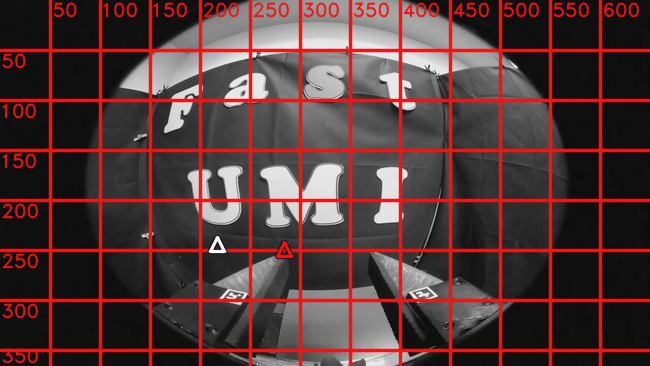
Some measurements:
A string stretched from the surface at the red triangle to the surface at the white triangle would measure 38.3cm.
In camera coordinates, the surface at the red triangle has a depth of 73.7cm.
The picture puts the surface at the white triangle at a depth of 69.7cm.
